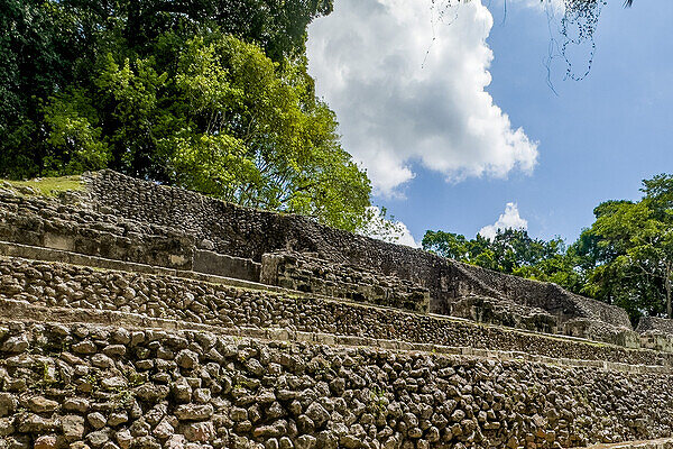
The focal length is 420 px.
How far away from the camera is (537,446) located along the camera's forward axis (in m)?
5.03

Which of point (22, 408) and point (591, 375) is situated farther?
point (591, 375)

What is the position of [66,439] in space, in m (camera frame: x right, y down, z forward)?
(-1.62, 1.35, 2.70)

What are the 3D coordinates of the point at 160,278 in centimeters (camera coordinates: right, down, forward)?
(-207, 73, 547)

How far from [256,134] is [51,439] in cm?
1388

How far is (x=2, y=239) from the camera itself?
18.2ft

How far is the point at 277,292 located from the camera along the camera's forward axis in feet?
20.1

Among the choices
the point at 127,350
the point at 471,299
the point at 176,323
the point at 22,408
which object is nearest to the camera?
the point at 22,408

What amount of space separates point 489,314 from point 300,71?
13934 millimetres

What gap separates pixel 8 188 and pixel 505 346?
857 centimetres

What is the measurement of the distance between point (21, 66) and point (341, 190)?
10272mm

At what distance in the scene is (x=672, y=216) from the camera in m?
20.8

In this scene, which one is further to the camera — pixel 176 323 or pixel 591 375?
pixel 591 375

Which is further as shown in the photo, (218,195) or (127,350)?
(218,195)

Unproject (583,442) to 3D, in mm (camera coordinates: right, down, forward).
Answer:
(3683, 3250, 5461)

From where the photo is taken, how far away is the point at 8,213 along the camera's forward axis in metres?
5.93

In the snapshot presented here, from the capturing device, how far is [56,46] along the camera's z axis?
51.4ft

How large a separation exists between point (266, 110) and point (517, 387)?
12.9 metres

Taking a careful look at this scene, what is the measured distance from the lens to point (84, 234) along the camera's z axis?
591cm

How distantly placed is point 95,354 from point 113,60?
13805 mm

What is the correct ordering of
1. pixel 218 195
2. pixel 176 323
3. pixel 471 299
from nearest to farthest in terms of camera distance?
1. pixel 176 323
2. pixel 471 299
3. pixel 218 195

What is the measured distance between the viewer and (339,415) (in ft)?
12.7

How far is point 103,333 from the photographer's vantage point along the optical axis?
325 cm
